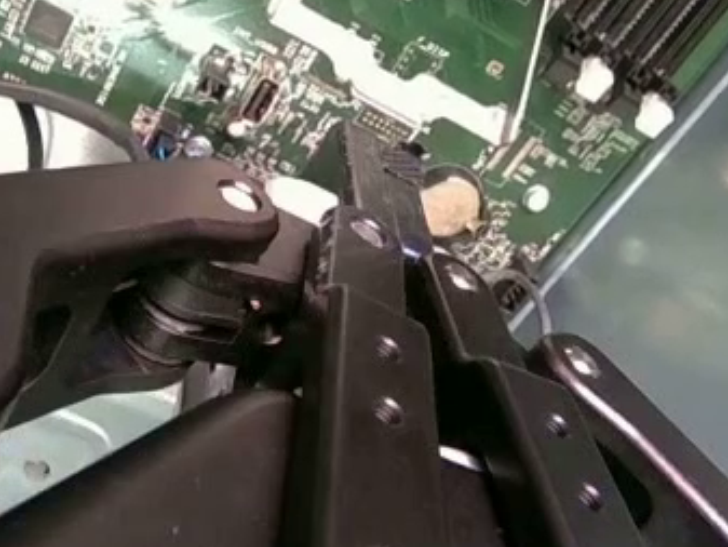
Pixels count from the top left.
Need depth of point (489, 485) from the camera. Report lengths in cm. No need to be exact. 10cm
Estimate how far from the lens point (1, 461) is. Report lengths in cm. No need to be exact. 19cm
Depth estimate for point (292, 234), please. Report lengths in cm. No need to be exact. 13cm
